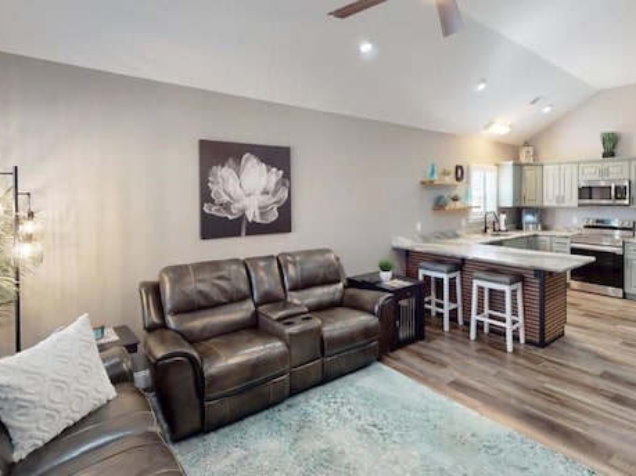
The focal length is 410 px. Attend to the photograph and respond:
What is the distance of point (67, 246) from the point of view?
3285 mm

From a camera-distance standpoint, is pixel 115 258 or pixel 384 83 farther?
pixel 384 83

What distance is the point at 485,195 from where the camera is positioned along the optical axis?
6.75m

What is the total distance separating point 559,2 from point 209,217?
3.72 metres

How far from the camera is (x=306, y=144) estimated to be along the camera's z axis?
14.7ft

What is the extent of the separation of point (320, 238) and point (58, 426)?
304 cm

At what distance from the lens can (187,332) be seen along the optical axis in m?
3.22

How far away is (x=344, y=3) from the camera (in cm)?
319

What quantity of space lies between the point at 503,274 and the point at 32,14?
4349mm

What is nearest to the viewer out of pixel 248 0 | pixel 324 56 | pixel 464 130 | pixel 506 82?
pixel 248 0

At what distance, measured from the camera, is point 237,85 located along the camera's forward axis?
3852 mm

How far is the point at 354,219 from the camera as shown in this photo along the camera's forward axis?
4937 mm

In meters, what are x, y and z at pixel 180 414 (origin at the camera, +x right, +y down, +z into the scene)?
(-0.85, 1.12, 2.70)

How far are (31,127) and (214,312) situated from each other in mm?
1836

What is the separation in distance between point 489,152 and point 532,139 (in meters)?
1.23

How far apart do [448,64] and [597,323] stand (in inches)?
138

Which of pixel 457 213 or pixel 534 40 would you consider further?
pixel 457 213

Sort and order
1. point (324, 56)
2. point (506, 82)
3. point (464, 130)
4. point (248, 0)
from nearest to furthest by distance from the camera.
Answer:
point (248, 0)
point (324, 56)
point (506, 82)
point (464, 130)

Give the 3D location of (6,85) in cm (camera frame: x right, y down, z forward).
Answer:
(-211, -104, 302)

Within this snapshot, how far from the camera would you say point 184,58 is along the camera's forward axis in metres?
3.43

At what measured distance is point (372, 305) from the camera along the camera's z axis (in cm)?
383

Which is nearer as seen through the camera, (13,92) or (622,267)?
(13,92)

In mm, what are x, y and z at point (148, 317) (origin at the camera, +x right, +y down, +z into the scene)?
(-1253, 599, 3226)
